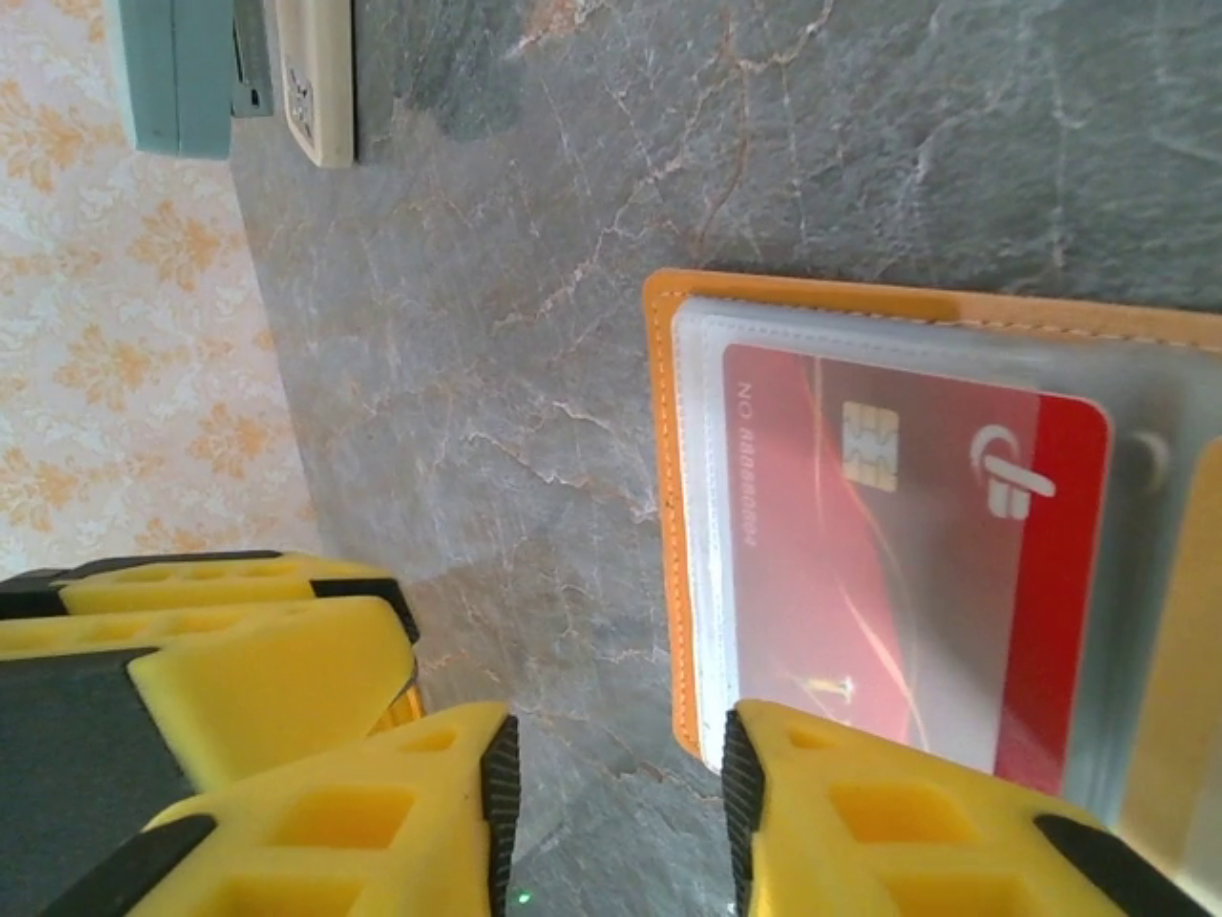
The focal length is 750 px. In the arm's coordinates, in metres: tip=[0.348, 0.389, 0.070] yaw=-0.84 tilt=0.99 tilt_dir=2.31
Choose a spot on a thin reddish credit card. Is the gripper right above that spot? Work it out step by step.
Thin reddish credit card: at (913, 511)
Going straight down, the gripper lands at: (830, 624)
Gap right in the picture ≈ 0.010 m
Gap up in the picture ≈ 0.025 m
Picture right, in the arm's axes = (cos(yaw), sin(yaw)) = (cos(-0.84), sin(-0.84)) = (0.667, -0.745)
Picture up, in the arm's axes = (-sin(yaw), cos(yaw)) = (0.745, 0.667)
Move = gap right × picture right + gap up × picture up = 0.010 × (0.667, -0.745) + 0.025 × (0.745, 0.667) = (0.025, 0.009) m
New position = tip + move = (0.348, 0.389) + (0.025, 0.009) = (0.373, 0.398) m
Distance to move = √(0.025² + 0.009²) = 0.027 m
Lined up (within 0.02 m)? 0.027 ≥ 0.02, so no
